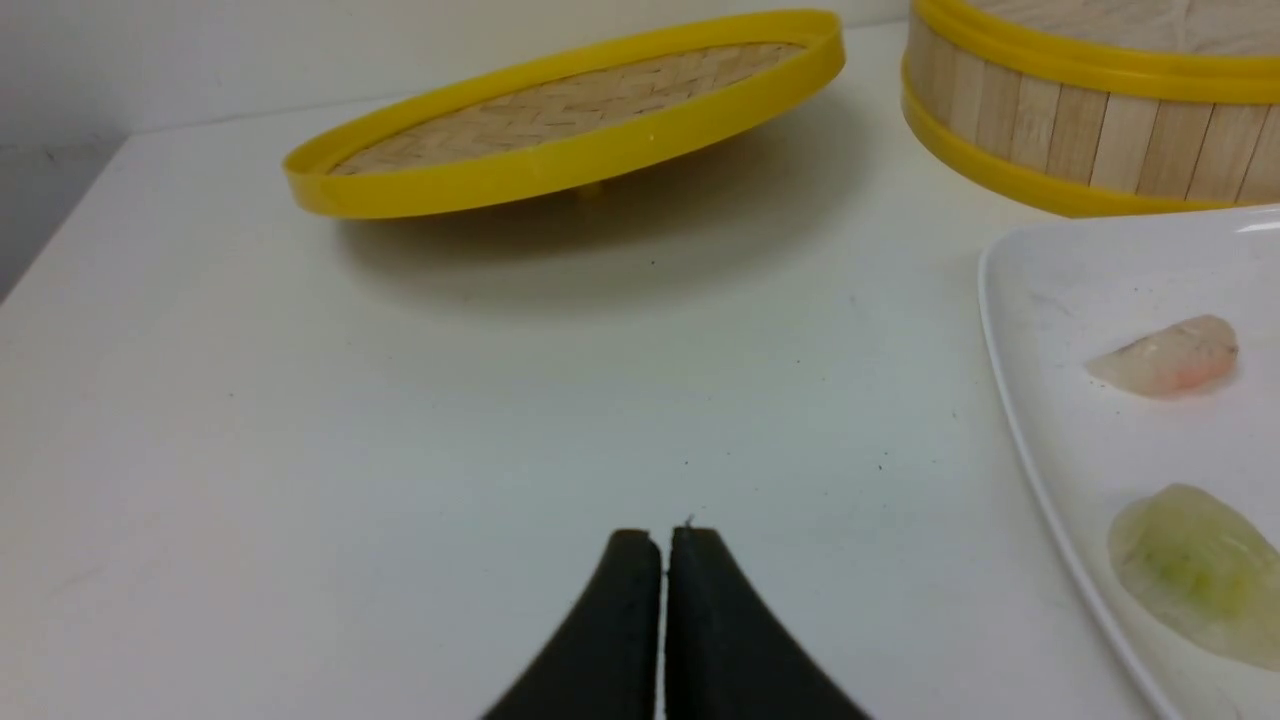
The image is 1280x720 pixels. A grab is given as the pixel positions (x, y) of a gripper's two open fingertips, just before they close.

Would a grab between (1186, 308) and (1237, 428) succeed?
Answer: Yes

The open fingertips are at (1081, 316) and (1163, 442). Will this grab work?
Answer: No

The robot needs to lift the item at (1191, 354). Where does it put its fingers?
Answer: [[1146, 314], [1234, 418]]

